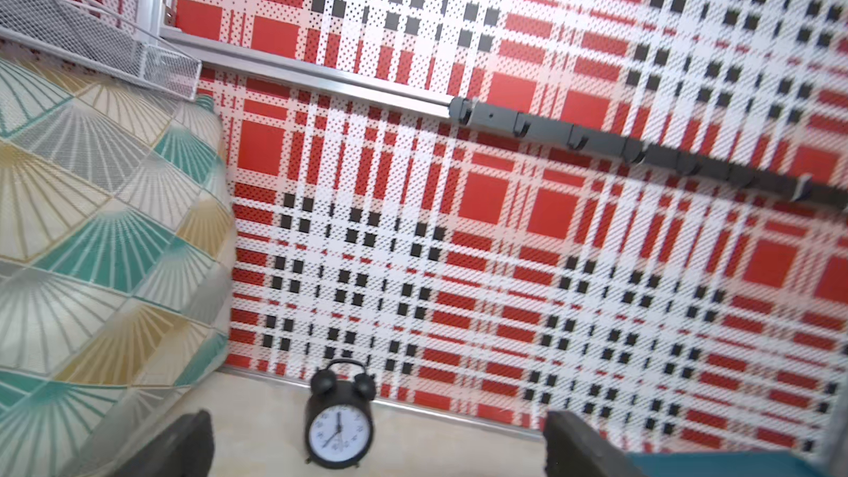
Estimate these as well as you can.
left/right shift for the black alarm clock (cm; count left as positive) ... 4.3
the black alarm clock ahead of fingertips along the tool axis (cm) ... 22.6
